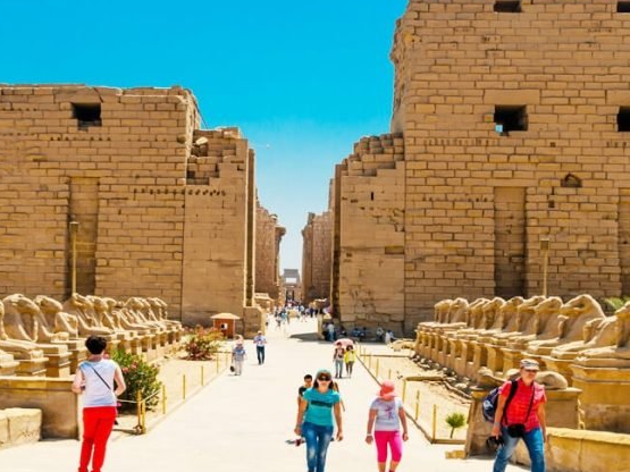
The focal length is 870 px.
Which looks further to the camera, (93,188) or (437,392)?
(93,188)

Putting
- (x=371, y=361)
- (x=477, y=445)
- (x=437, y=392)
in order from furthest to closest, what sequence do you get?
(x=371, y=361), (x=437, y=392), (x=477, y=445)

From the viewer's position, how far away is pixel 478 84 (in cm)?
2784

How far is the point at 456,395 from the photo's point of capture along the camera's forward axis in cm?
1506

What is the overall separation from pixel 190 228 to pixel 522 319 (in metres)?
15.3

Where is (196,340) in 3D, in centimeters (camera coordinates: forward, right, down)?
(2184, -296, 263)

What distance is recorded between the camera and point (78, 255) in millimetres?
29043

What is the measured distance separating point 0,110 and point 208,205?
777 cm

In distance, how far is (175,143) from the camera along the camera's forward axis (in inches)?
1128

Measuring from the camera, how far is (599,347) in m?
11.1

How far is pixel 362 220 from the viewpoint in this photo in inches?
1085

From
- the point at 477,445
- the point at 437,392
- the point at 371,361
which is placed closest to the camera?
the point at 477,445

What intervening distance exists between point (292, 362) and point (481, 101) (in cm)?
1166

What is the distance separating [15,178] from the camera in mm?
28872

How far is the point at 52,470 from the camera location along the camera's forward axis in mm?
7061

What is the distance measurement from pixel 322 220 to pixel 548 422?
139 ft

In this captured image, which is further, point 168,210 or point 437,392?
point 168,210

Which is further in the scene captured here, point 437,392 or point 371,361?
point 371,361

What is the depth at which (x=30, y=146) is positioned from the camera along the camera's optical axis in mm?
28871

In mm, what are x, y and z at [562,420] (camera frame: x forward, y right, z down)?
(9024, 2542, 1895)

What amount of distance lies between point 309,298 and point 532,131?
89.5ft

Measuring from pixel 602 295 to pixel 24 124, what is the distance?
770 inches

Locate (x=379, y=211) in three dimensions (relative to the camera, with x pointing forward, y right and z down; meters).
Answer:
(27.59, 2.05, -0.78)
